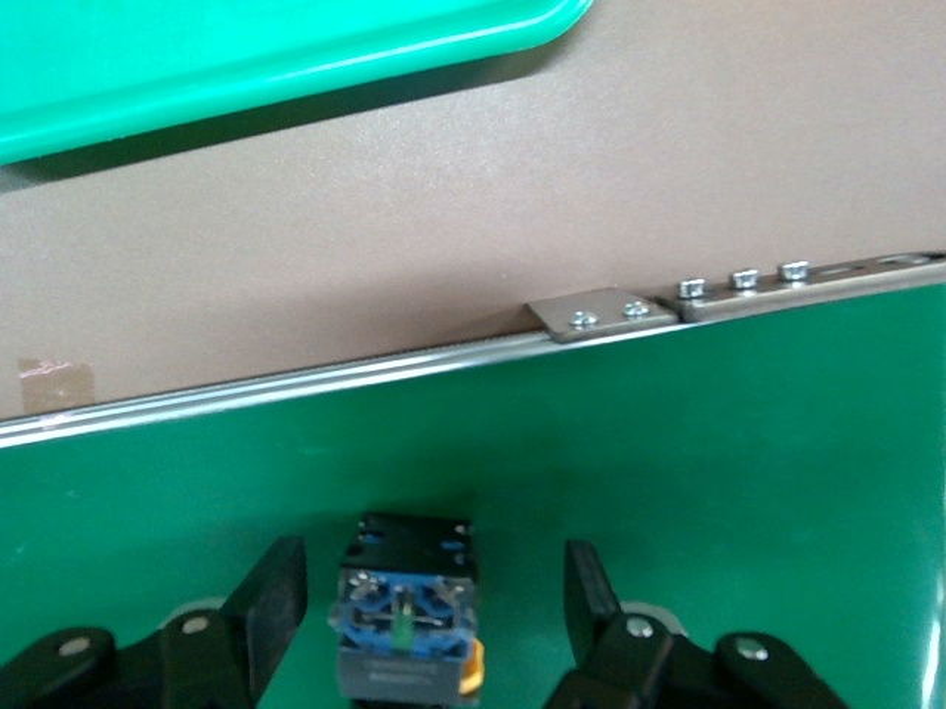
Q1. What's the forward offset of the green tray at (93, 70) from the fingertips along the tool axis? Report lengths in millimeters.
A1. roughly 54 mm

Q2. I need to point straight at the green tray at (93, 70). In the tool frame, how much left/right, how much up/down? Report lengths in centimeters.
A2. 12.3 cm left and 15.5 cm up

